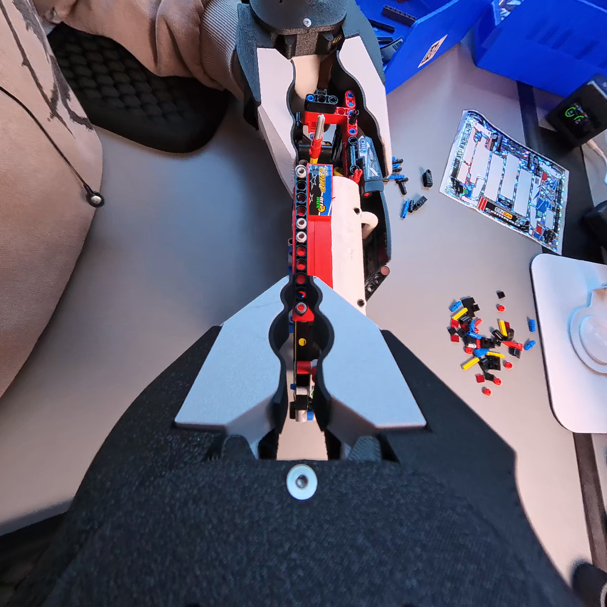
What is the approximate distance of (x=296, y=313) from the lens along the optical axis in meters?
0.143

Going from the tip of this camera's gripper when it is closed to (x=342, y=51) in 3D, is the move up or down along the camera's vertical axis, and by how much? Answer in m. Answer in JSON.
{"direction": "up", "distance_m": 0.170}

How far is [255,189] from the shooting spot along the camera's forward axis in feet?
0.943

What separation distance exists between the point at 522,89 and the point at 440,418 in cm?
63.1

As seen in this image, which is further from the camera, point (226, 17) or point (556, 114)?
point (556, 114)

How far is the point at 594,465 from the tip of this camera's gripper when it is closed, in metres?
0.421

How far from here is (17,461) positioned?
19.3 centimetres

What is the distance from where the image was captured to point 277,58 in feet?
0.589

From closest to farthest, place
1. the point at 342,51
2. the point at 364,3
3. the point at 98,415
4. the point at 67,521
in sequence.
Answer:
the point at 67,521 → the point at 342,51 → the point at 98,415 → the point at 364,3

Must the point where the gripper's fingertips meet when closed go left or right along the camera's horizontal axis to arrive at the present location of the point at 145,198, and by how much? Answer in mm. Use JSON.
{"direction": "left", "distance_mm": 161}

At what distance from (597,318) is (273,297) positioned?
45.6cm

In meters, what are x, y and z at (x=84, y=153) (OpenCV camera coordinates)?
(-0.193, -0.132, 0.225)

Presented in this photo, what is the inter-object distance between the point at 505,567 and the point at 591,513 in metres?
0.421

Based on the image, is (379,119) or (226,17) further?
(226,17)

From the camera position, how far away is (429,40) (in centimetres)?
31.5

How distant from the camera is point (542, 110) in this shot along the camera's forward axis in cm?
42.9

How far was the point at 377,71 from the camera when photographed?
0.626 ft

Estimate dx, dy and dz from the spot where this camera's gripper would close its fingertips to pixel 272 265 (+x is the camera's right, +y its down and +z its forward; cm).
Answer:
(-3.3, -2.7, 11.9)

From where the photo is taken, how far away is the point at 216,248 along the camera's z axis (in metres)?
0.263

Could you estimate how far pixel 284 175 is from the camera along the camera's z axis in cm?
18.5

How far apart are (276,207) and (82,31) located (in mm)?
266

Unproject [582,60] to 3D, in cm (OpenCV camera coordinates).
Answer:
(42.8, -37.2, 39.0)

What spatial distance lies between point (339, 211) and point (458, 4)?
0.342 meters

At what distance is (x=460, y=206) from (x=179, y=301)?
0.368 m

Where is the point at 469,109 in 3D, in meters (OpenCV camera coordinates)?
(0.255, -0.299, 0.392)

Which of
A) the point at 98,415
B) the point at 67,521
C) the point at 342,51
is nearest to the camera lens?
the point at 67,521

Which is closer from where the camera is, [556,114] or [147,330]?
[147,330]
